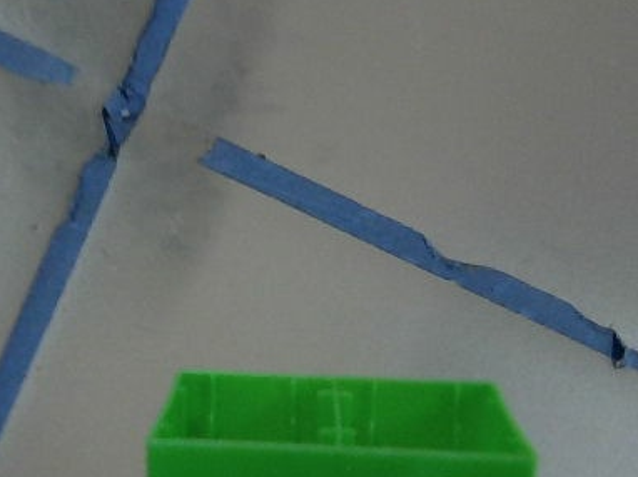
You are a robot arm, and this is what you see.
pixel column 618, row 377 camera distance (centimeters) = 26
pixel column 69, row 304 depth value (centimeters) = 24
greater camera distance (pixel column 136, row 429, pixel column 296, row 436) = pixel column 136, row 429
